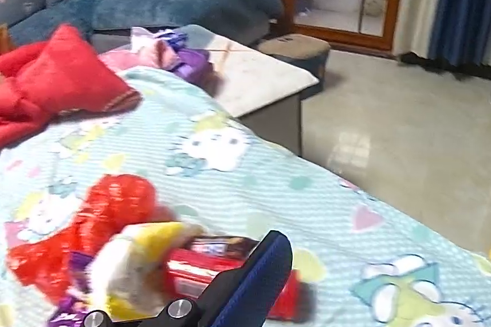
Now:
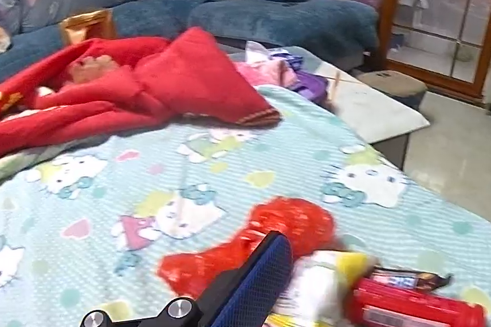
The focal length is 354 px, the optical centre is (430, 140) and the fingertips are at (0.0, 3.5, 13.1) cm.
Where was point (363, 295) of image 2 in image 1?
[173, 266]
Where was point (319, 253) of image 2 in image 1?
[131, 226]
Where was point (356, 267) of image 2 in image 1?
[163, 236]
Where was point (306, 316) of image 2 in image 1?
[100, 291]
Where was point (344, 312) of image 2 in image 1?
[148, 285]
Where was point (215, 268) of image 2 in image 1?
[48, 254]
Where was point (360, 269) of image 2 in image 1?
[169, 239]
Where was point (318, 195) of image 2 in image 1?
[162, 169]
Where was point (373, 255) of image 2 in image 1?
[199, 223]
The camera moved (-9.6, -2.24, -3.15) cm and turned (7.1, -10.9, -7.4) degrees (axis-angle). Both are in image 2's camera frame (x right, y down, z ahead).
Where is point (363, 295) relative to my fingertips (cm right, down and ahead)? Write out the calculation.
Same point in image 1: (173, 266)
Lens distortion: too large to triangulate
Depth by eye ≈ 22.3 cm
Right of the camera ≈ -4.6 cm
Down from the camera ≈ 10.7 cm
Offset = (right, down, depth) - fingertips = (-4.6, 10.7, 22.3) - (0.0, 3.5, 13.1) = (-4.6, 7.2, 9.2) cm
If I closed now, would that point be between the fingertips? no
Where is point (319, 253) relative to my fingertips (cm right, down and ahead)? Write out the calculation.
Same point in image 1: (131, 226)
Lens distortion: too large to triangulate
Depth by eye ≈ 22.4 cm
Right of the camera ≈ -7.5 cm
Down from the camera ≈ 7.7 cm
Offset = (right, down, depth) - fingertips = (-7.5, 7.7, 22.4) - (0.0, 3.5, 13.1) = (-7.5, 4.2, 9.3) cm
If I closed now, would that point be between the fingertips? no
